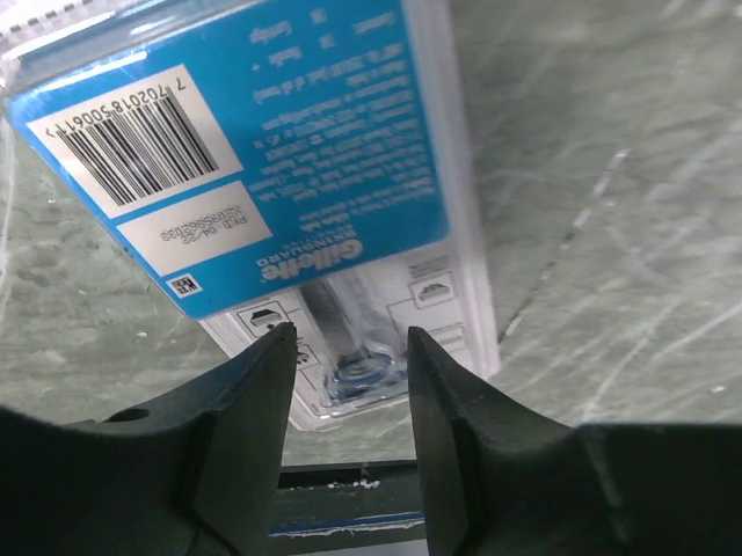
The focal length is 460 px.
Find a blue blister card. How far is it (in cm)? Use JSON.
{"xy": [251, 151], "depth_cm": 10.0}
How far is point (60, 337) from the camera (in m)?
0.16
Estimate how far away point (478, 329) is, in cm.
19.4
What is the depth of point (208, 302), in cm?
12.9
